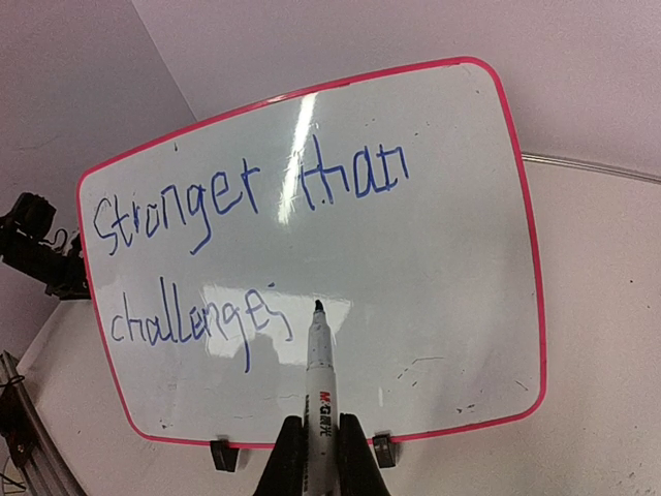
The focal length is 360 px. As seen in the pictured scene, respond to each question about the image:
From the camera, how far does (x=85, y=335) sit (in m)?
0.528

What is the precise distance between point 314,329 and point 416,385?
0.181 m

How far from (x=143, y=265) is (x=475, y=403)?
318mm

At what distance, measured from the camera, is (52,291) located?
0.491 metres

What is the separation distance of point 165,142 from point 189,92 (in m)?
0.650

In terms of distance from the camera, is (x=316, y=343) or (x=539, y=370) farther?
(x=539, y=370)

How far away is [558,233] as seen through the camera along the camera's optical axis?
0.376 metres

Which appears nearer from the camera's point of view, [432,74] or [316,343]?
[316,343]

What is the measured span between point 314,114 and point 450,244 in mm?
143

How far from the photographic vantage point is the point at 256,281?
0.283 metres

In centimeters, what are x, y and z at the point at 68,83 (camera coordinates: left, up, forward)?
(54.8, 35.5, 57.3)

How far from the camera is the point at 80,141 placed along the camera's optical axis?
24.91 inches

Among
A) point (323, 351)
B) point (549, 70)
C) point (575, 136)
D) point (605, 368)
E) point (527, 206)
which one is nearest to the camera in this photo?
point (323, 351)

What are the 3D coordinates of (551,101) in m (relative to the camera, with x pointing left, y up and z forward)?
(-0.340, 0.219, 0.426)

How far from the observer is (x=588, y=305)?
0.307m

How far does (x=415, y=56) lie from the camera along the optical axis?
49.1cm

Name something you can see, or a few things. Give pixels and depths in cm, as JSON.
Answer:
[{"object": "marker", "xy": [318, 377], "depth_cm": 10.3}]

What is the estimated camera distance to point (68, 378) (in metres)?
0.471
